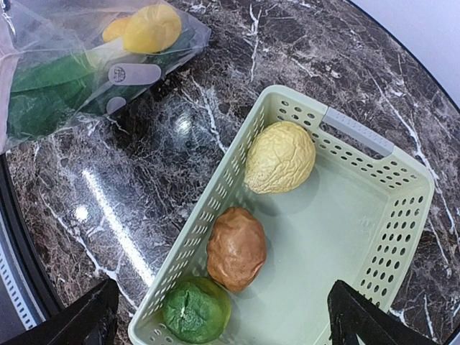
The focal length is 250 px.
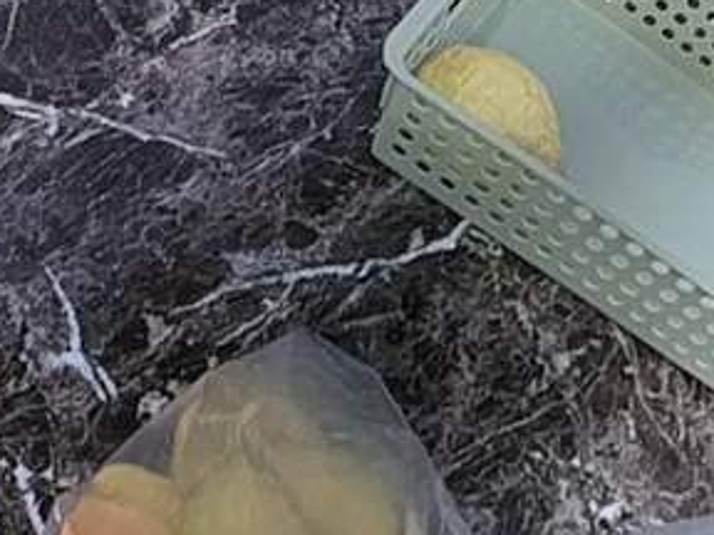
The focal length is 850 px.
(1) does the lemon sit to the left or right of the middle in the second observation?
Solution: right
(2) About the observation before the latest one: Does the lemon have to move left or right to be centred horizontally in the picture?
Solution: right
